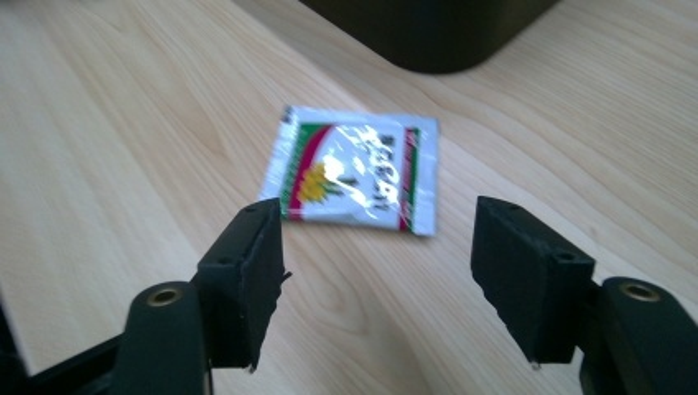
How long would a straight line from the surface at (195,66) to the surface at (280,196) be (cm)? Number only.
11.9
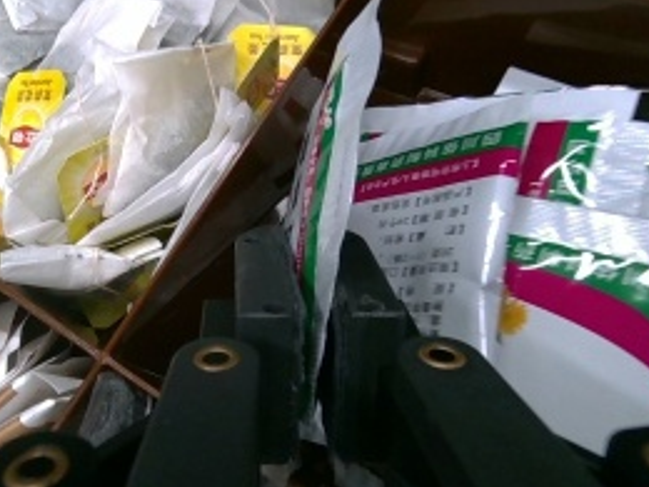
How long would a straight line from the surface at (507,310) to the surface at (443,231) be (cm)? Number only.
2.1
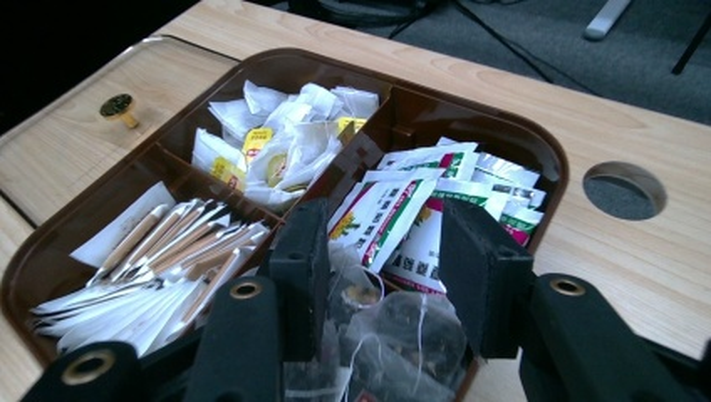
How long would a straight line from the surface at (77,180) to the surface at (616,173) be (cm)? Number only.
45.5
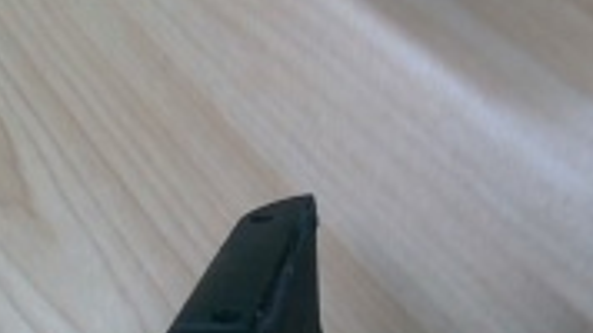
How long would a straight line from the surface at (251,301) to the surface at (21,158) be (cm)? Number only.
9.4
